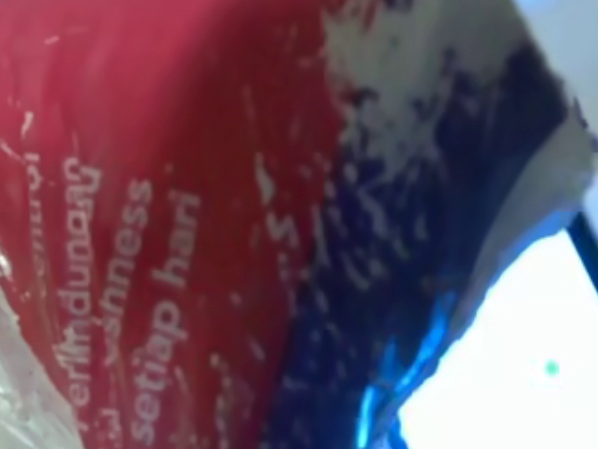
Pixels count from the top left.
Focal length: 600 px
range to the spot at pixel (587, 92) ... 9 inches
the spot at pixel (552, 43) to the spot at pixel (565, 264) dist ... 3 inches
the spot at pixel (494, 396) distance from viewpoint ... 7 inches
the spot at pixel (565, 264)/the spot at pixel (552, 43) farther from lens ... The spot at pixel (552, 43)
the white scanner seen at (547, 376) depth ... 7 inches
